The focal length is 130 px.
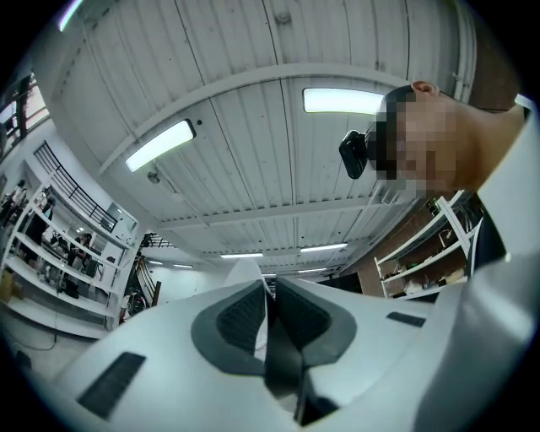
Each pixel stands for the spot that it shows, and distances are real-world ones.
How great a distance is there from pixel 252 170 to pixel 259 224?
4.866ft

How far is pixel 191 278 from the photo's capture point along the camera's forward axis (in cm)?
506.8

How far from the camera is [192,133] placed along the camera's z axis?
3.215 feet

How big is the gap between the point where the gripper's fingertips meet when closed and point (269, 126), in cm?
161.7

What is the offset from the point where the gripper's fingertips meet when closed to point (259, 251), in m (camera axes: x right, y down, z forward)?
(-0.334, 1.108, 4.192)

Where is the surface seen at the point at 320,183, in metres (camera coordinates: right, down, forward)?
(0.841, -0.555, 1.981)

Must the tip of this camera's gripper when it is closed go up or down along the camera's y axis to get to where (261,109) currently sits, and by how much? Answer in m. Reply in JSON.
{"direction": "up", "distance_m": 1.214}

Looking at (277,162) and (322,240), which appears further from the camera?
(322,240)

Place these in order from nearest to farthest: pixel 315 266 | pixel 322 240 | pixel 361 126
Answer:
pixel 361 126
pixel 322 240
pixel 315 266

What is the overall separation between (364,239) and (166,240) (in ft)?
20.61

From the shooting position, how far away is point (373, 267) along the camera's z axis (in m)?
3.47

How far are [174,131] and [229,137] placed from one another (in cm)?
65.0

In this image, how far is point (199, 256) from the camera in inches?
170.95

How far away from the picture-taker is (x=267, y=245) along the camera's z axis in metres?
3.96

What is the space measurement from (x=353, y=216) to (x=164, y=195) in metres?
4.11

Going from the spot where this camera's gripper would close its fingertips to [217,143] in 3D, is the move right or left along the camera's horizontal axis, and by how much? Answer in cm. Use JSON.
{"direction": "left", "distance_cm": 66.3}

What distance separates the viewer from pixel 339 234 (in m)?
3.36

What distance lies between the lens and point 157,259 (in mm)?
5591

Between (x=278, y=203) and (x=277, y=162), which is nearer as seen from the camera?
(x=277, y=162)

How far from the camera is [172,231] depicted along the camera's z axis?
128.83 inches

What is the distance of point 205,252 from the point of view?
14.893ft

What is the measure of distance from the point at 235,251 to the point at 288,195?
3020mm

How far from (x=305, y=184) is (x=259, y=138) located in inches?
39.80

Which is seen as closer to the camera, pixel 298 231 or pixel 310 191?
pixel 310 191

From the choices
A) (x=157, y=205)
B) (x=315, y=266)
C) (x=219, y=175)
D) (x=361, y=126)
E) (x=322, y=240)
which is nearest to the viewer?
(x=361, y=126)

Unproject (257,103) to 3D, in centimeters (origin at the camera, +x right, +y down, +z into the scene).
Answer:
(-11.7, -119.8, 108.0)

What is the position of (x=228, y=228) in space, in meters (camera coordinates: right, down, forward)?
(-1.008, 0.272, 3.081)
